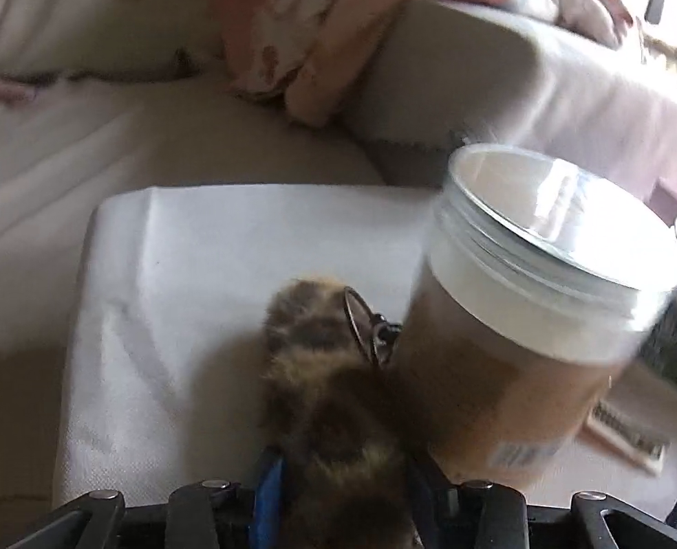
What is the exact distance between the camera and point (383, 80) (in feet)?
1.73

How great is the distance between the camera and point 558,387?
124mm

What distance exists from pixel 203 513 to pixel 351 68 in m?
0.55

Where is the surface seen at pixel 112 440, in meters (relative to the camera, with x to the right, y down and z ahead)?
(-0.079, 0.055, 0.159)

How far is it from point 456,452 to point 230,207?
20.2 cm

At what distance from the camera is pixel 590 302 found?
111 millimetres

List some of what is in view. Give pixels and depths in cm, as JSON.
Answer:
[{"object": "brown furry keychain", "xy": [336, 434], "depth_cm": 13.3}]

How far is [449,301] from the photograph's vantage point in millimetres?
132

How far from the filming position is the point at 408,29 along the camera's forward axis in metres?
0.48

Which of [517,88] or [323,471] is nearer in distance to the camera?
[323,471]

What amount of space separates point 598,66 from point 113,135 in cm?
47.2

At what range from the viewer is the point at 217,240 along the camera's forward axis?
0.27m

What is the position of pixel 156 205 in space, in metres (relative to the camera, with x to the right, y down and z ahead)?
(-0.105, -0.042, 0.285)

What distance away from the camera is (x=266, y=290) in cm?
23.8

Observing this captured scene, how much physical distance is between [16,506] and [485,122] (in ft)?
1.67

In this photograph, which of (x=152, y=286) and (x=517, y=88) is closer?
(x=152, y=286)

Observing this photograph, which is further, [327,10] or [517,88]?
[327,10]

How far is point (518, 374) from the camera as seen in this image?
12.4cm
